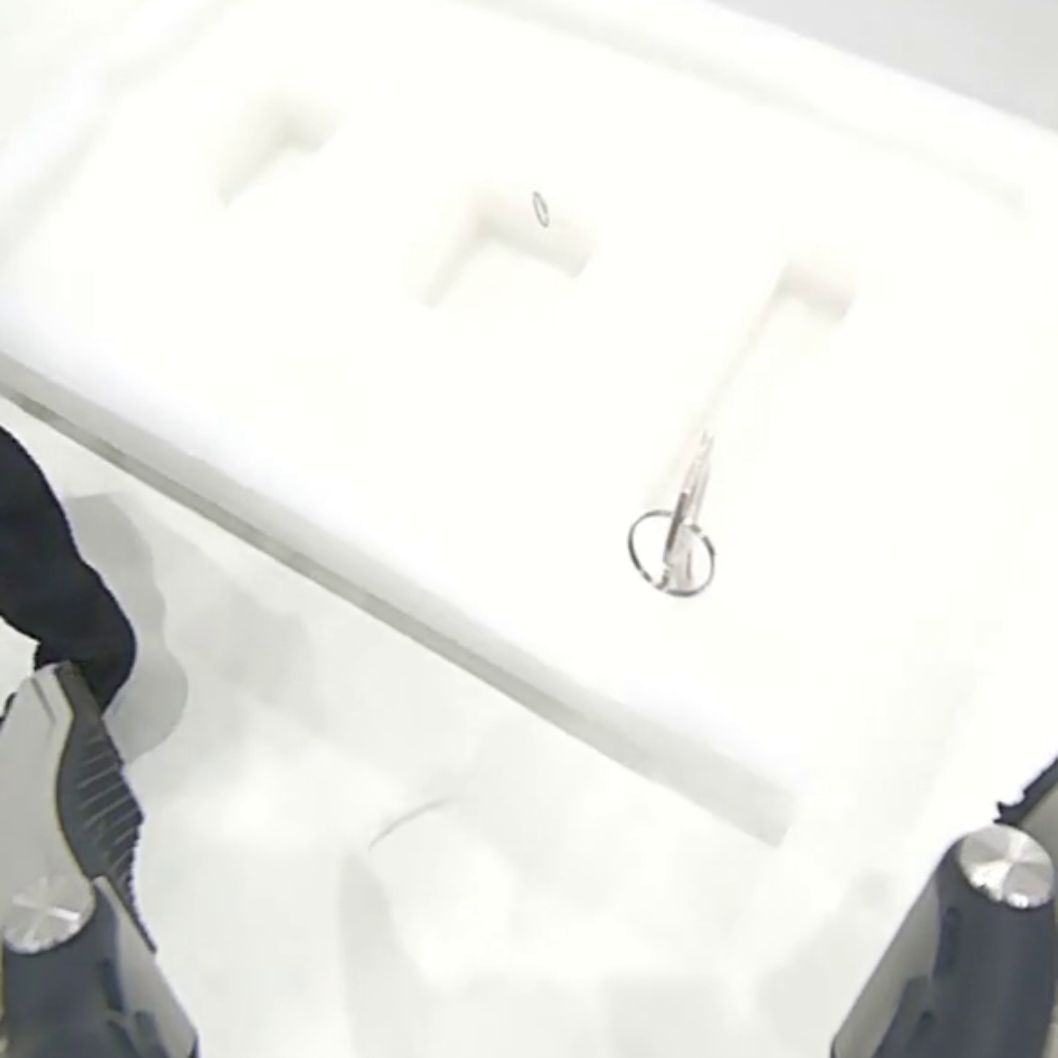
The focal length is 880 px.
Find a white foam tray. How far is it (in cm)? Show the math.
Pixel: (414, 244)
Endpoints: (81, 69), (990, 523)
Apparent span = √((990 - 81)² + (523 - 69)²) = 1016 px
Real span ≈ 32.2 cm
Depth = focal length · real span / apparent span = 880 · 32.2 / 1016 = 27.9 cm
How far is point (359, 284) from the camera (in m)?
0.251
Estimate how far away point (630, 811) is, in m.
0.229
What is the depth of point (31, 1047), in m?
0.075
